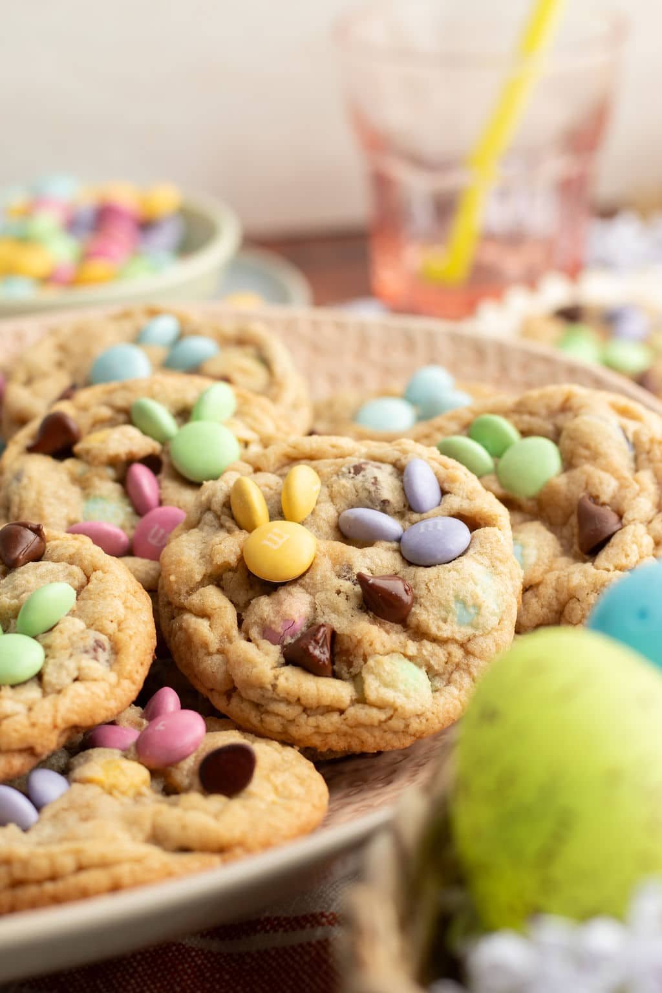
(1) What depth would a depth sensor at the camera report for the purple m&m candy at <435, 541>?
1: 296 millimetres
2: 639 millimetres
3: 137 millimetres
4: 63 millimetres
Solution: 1: 296 millimetres
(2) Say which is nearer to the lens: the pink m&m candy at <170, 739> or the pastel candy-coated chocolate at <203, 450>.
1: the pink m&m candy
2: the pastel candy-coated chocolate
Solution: 1: the pink m&m candy
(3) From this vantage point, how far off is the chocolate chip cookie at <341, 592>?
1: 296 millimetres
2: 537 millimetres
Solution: 1: 296 millimetres
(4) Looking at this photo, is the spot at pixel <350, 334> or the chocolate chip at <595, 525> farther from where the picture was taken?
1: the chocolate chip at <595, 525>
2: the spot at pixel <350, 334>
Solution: 2: the spot at pixel <350, 334>
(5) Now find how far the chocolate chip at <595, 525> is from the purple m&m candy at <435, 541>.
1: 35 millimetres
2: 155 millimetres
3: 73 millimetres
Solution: 1: 35 millimetres
